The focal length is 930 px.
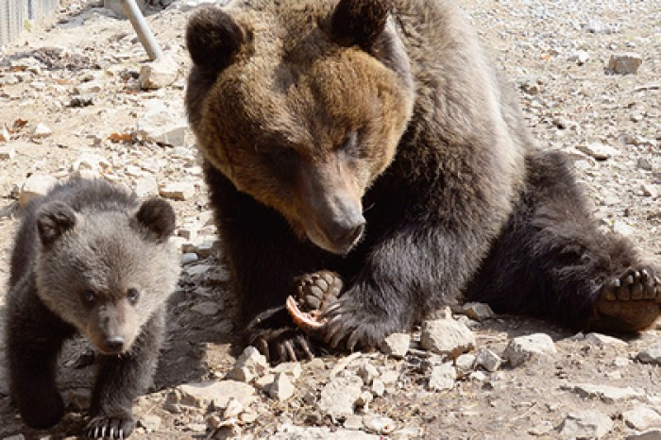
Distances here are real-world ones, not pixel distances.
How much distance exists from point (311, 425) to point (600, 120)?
535 centimetres

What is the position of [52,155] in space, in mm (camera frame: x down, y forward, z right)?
(-553, 7934, -2378)

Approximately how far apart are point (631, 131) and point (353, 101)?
440 cm

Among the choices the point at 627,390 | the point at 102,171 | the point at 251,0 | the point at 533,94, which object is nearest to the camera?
the point at 627,390

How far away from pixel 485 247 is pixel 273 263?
4.21ft

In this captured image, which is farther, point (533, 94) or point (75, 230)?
point (533, 94)

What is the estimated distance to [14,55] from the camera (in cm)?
1089

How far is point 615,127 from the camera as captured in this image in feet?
27.6

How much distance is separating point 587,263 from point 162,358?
258 cm

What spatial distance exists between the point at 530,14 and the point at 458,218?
840cm

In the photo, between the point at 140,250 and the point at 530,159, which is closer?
the point at 140,250

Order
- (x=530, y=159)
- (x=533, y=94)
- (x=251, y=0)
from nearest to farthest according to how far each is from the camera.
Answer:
1. (x=251, y=0)
2. (x=530, y=159)
3. (x=533, y=94)

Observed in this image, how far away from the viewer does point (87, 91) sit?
9484 millimetres

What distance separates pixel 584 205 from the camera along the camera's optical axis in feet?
20.0

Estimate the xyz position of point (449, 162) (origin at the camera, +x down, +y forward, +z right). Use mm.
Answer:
(-328, 5328, 680)

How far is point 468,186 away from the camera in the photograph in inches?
212

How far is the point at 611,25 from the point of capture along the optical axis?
12312 millimetres

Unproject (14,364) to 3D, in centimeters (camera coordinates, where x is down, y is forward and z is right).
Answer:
(71, 453, -154)

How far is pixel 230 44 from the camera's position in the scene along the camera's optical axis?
478cm

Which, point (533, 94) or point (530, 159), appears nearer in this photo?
point (530, 159)

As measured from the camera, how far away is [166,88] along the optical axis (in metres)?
9.55

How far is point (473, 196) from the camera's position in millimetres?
5395

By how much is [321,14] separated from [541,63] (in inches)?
246
